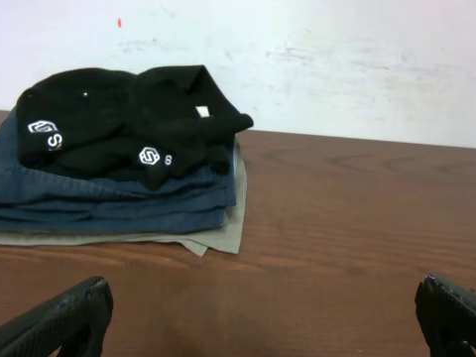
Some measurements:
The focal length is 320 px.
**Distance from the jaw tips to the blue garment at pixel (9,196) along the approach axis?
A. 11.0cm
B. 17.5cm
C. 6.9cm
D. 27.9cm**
B. 17.5cm

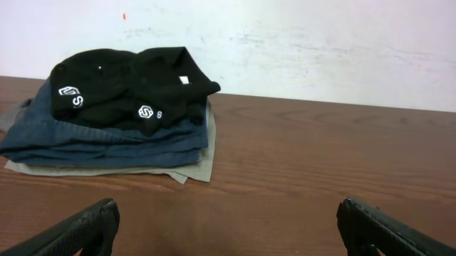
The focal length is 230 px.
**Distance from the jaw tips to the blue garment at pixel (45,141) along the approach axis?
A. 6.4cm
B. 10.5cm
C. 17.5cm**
C. 17.5cm

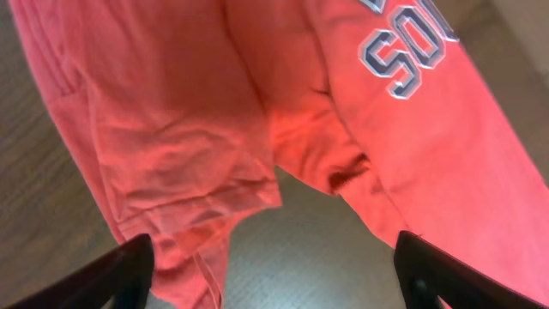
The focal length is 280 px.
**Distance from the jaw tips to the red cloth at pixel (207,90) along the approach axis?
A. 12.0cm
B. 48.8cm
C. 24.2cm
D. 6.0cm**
A. 12.0cm

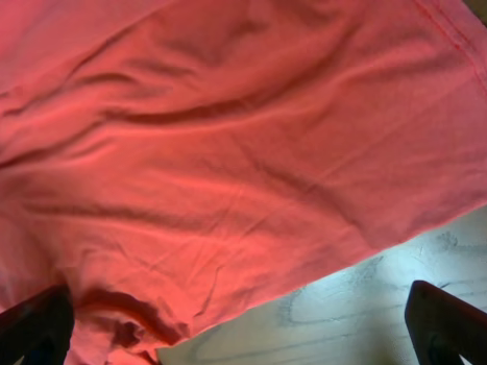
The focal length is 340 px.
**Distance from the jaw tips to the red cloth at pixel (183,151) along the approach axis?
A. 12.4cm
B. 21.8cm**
B. 21.8cm

